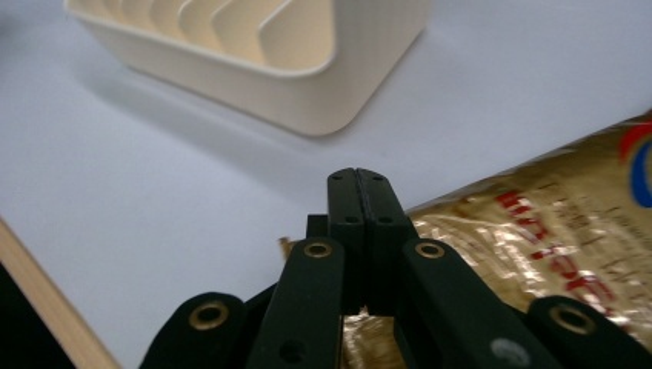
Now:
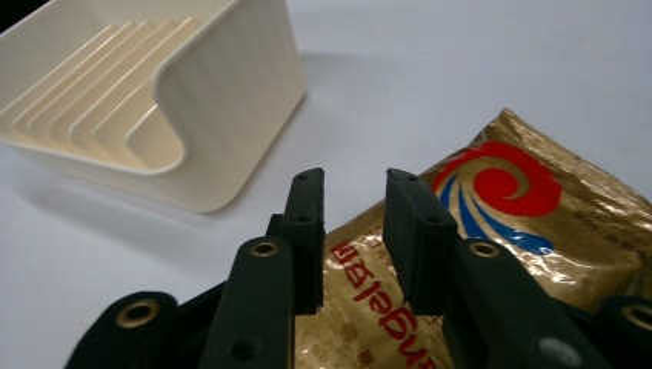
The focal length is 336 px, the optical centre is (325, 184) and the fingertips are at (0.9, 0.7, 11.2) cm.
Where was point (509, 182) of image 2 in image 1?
out of view
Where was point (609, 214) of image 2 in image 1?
out of view
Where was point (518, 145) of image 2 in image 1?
out of view
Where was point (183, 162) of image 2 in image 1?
[327, 67]
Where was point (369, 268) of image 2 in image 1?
[547, 226]
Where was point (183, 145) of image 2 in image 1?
[334, 47]
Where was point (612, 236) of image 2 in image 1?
out of view
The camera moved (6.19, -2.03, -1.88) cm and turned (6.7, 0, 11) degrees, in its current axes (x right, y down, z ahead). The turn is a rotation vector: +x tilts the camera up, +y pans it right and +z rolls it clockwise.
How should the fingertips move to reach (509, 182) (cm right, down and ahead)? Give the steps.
In image 1: out of view, so can't triangulate
Depth ≈ 13.9 cm
Right of the camera = (x - centre x) · depth / focal length = (509 - 325) · 13.9 / 336 = 7.6 cm
Down from the camera = (y - centre y) · depth / focal length = (182 - 184) · 13.9 / 336 = -0.1 cm
Offset = (right, down, depth) - fingertips = (7.6, -0.1, 13.9) - (0.9, 0.7, 11.2) = (6.7, -0.8, 2.7) cm
If I closed now, would that point be between the fingertips? no
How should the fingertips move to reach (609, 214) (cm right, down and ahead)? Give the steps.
In image 1: out of view, so can't triangulate
Depth ≈ 12.3 cm
Right of the camera = (x - centre x) · depth / focal length = (609 - 325) · 12.3 / 336 = 10.4 cm
Down from the camera = (y - centre y) · depth / focal length = (214 - 184) · 12.3 / 336 = 1.1 cm
Offset = (right, down, depth) - fingertips = (10.4, 1.1, 12.3) - (0.9, 0.7, 11.2) = (9.5, 0.4, 1.1) cm
If I closed now, would that point be between the fingertips? no
